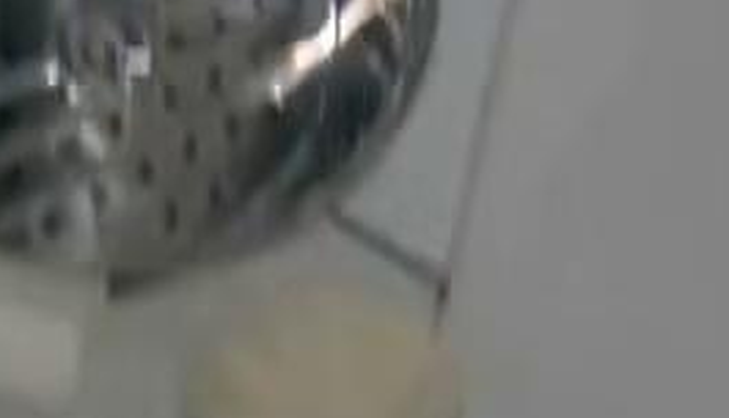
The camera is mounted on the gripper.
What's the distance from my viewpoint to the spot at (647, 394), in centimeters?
67.0 centimeters
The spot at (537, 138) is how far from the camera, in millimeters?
666 millimeters
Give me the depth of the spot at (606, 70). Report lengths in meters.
0.699 meters
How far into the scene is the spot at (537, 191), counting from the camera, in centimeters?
65.8 centimeters
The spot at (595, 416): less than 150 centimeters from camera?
yep
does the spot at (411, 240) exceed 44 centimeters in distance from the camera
yep
